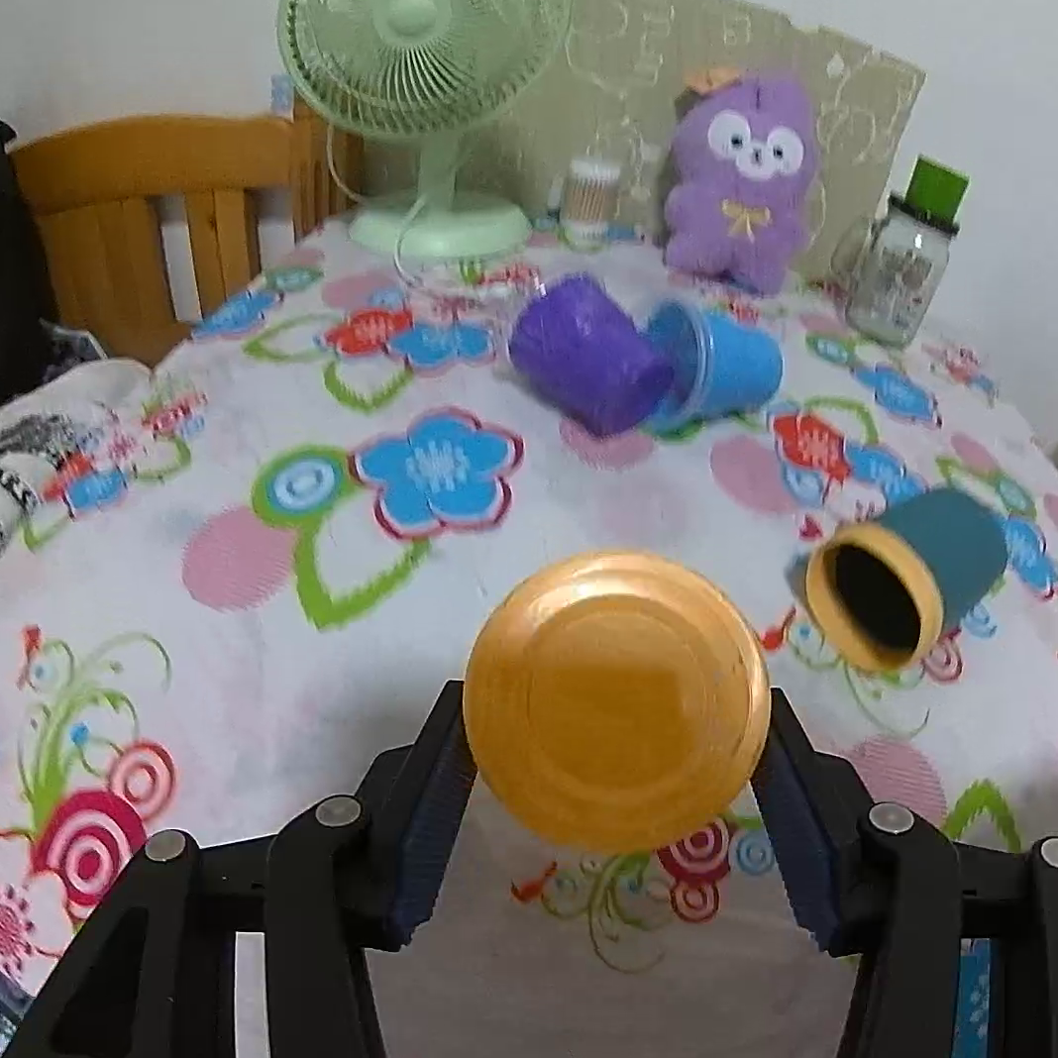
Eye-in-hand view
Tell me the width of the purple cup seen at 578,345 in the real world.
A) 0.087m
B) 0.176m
A) 0.087m
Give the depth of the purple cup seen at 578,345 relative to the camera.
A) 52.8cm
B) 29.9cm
B) 29.9cm
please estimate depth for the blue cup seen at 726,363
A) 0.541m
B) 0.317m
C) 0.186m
B) 0.317m
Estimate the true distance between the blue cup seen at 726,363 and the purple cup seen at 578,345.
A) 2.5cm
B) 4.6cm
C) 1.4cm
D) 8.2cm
D) 8.2cm
